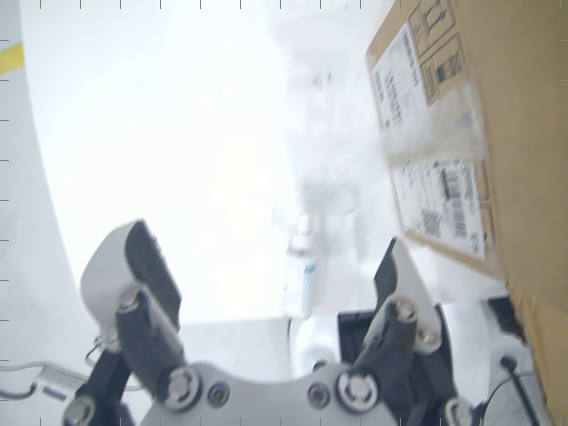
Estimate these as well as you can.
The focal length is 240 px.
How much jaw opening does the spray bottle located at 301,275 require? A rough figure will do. 4 cm
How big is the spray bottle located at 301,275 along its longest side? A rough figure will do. 14 cm
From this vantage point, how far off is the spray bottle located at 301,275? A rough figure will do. 29 cm
